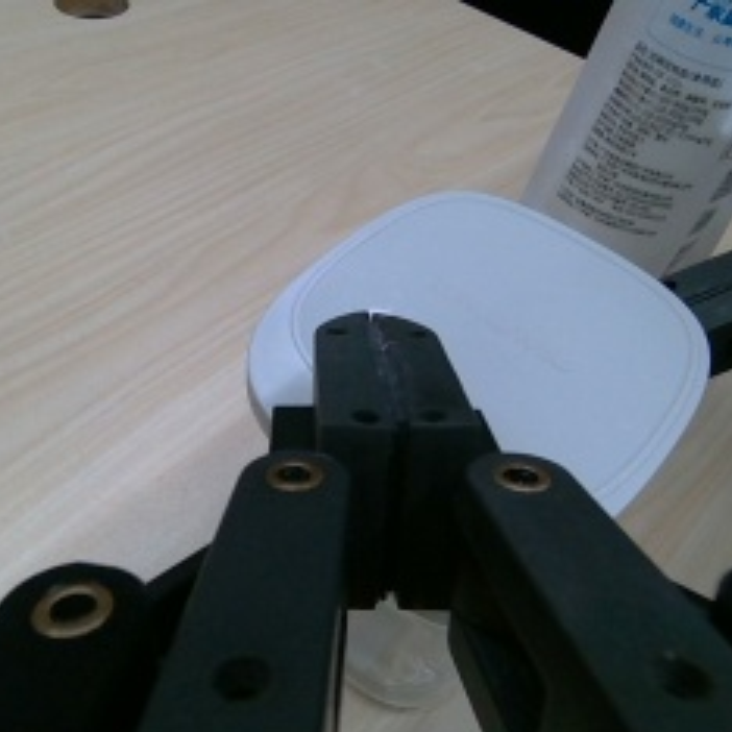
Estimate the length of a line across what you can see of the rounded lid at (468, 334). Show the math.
Real span ≈ 7.4 cm
Edge pixels: (286, 290), (702, 392)
Span in the image = √((702 - 286)² + (392 - 290)²) = 428 px
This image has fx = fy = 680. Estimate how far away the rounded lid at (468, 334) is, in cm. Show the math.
Depth = focal length · real span / span in the image = 680 · 7.4 / 428 = 11.8 cm
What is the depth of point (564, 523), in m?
0.07
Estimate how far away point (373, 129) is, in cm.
39.7
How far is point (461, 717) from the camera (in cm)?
19.6
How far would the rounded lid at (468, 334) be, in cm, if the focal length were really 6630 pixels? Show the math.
Depth = focal length · real span / span in the image = 6630 · 7.4 / 428 = 114.6 cm
